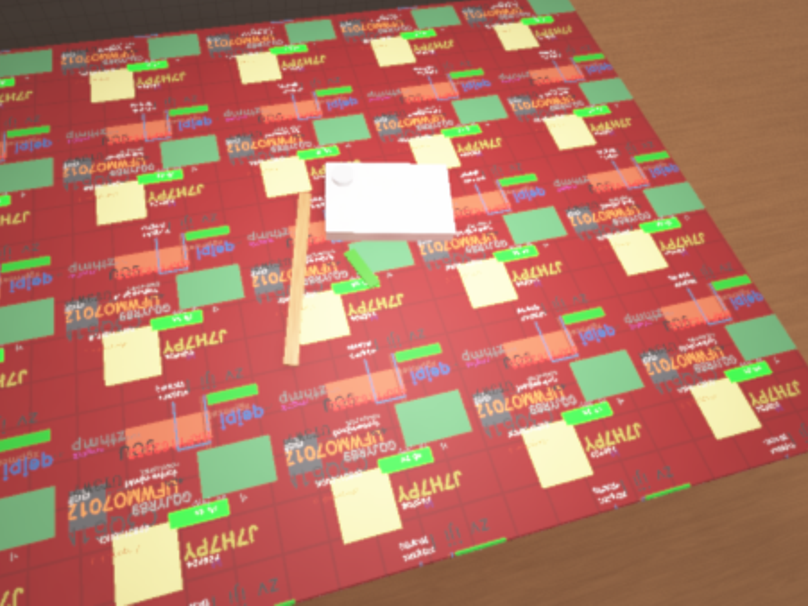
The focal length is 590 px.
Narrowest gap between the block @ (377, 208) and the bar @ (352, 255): 0.014 m
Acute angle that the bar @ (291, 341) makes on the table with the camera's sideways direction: 89 deg
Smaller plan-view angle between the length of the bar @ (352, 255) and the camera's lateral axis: 54 deg
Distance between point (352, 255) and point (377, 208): 0.074 m
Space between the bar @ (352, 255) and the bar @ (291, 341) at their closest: 0.049 m
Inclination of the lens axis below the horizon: 62 deg
